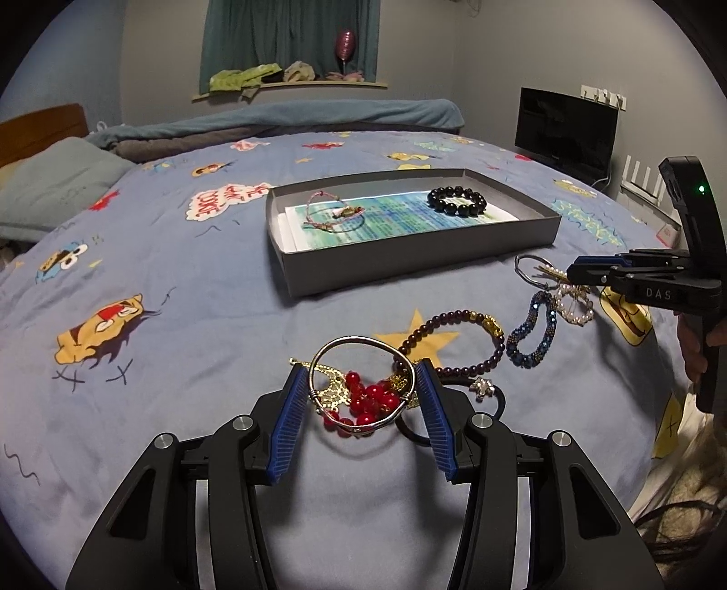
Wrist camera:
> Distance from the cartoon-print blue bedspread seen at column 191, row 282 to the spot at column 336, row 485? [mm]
202 mm
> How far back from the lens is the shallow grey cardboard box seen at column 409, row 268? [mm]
211 mm
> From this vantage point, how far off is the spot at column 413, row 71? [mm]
1859 mm
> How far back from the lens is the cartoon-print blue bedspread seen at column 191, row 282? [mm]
213 mm
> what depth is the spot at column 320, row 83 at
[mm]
1762 mm
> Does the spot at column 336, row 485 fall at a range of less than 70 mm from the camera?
Nope
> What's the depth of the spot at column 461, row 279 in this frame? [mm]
211 mm
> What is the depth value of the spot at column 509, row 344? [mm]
163 mm
